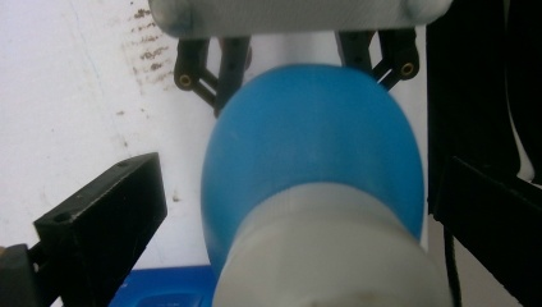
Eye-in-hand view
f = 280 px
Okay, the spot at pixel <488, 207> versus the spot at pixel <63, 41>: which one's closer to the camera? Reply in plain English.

It's the spot at pixel <488, 207>.

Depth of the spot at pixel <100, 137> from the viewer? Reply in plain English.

Looks like 11.1 in.

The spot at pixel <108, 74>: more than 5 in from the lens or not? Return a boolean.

true

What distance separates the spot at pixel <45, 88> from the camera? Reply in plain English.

Depth: 10.7 in.

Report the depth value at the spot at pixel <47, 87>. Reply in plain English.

Maybe 10.7 in.

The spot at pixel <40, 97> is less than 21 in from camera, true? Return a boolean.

true

